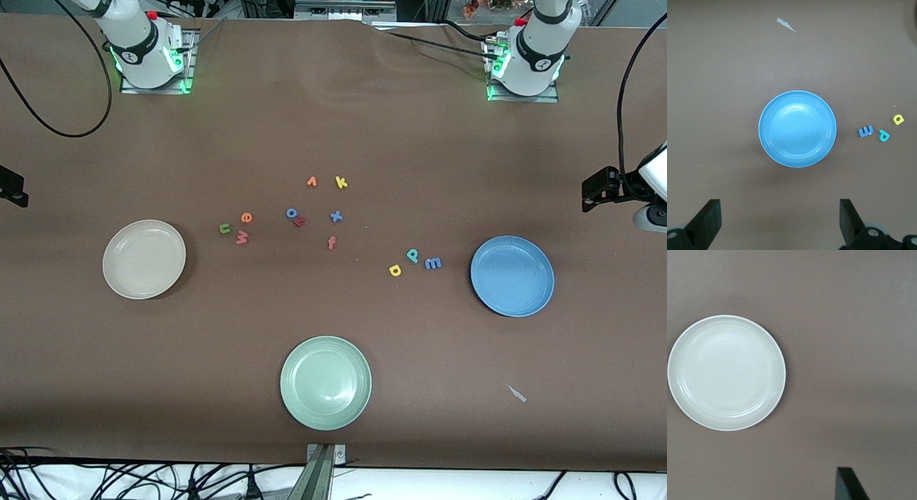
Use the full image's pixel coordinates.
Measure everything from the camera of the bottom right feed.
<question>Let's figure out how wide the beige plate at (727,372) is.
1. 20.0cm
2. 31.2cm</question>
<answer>1. 20.0cm</answer>
